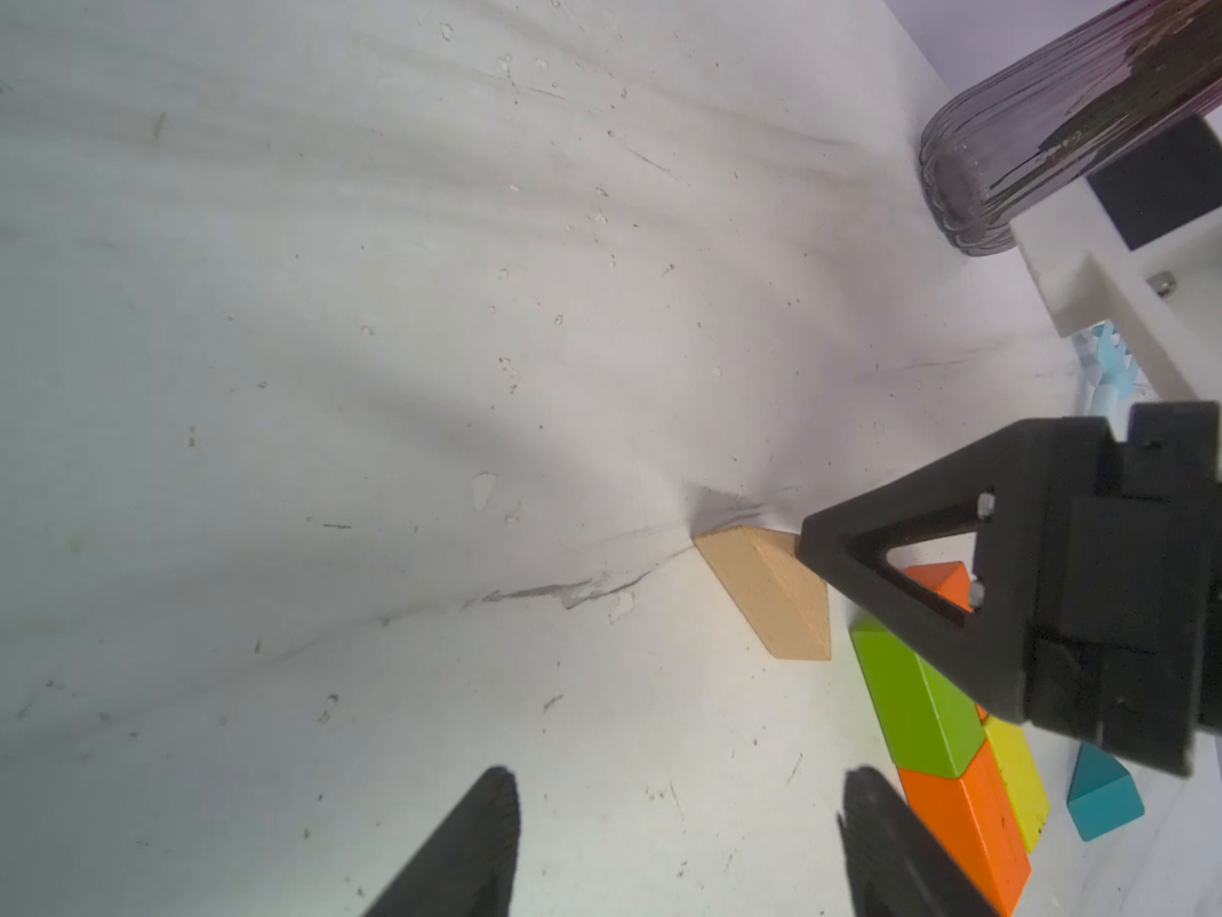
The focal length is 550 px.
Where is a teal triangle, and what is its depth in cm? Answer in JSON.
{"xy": [1098, 775], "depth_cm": 34.3}
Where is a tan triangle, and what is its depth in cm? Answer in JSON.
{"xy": [775, 590], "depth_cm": 19.5}
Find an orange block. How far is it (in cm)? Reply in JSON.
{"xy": [967, 813], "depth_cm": 22.6}
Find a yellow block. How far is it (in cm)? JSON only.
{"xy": [1026, 792], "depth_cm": 25.4}
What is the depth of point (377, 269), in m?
0.154
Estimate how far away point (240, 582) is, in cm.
12.4
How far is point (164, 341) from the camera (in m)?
0.123
